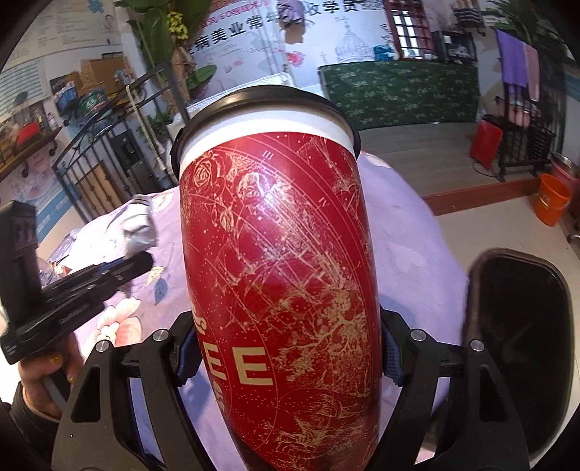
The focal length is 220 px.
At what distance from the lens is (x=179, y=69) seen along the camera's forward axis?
1.654 meters

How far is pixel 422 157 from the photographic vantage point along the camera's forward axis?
1.427 meters

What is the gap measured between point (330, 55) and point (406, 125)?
3.983 feet

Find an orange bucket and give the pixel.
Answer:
[551, 203]

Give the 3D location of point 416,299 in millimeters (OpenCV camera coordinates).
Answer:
(124, 63, 190)

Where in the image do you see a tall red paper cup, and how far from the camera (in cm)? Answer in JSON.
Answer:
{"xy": [279, 261], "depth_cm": 6.4}

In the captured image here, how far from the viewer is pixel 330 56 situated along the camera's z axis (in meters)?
1.991

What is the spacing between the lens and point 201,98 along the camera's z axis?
2.329 meters

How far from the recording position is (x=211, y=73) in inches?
81.92

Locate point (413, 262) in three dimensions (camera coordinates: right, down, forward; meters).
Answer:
(0.133, 0.030, 0.216)

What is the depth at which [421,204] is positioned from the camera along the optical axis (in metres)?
0.290

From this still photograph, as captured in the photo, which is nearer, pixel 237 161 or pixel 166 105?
pixel 237 161

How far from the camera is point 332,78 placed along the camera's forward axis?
1.845 m

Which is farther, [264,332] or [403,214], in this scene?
[403,214]

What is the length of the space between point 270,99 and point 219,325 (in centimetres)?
8.2

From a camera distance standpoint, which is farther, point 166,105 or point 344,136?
point 166,105

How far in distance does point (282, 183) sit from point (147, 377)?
79 mm

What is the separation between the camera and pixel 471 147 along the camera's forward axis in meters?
1.250

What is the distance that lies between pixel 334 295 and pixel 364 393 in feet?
0.139

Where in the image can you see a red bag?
(486, 143)

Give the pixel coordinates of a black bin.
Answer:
(522, 348)
